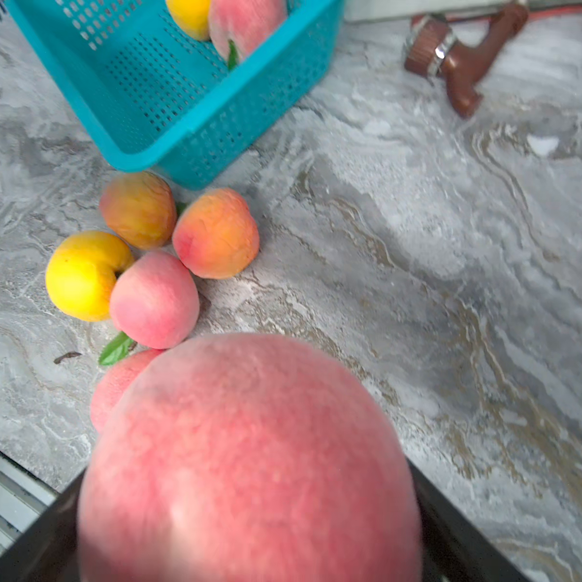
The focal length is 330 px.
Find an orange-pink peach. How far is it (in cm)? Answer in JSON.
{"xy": [200, 490], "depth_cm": 6.3}
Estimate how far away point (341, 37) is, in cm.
35.1
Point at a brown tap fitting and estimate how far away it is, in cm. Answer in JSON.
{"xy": [436, 55], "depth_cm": 28.4}
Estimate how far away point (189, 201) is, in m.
0.352
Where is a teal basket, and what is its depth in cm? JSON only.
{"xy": [125, 61], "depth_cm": 44.1}
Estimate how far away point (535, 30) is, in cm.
29.6
